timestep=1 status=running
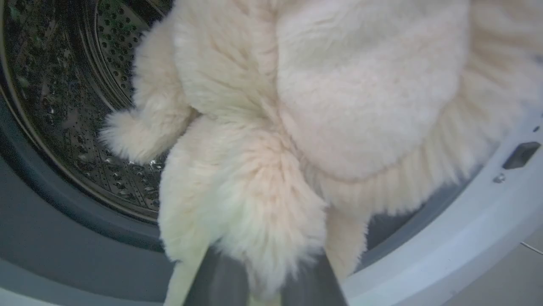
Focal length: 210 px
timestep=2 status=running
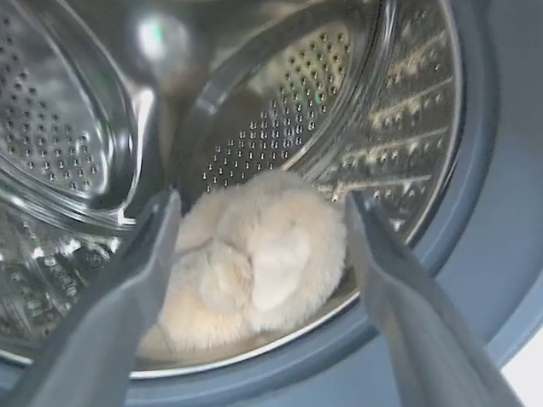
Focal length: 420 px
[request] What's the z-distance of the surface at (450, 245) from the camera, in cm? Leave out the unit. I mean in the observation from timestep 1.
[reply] 20.2
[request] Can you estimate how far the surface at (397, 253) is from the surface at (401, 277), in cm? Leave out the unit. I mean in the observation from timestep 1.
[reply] 4.7
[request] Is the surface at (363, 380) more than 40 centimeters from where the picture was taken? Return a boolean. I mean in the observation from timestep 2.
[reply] false
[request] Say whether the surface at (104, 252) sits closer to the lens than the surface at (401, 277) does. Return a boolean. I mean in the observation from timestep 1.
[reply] true
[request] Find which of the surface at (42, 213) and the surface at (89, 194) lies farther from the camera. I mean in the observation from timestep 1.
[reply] surface at (89, 194)
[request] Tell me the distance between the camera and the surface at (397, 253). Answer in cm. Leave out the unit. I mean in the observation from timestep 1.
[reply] 20.4
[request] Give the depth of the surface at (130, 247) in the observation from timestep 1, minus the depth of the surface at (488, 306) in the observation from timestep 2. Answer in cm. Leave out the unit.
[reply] -3.3
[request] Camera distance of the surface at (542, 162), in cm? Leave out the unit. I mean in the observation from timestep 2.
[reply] 17.6
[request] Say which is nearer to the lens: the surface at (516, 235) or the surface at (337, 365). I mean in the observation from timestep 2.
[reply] surface at (516, 235)
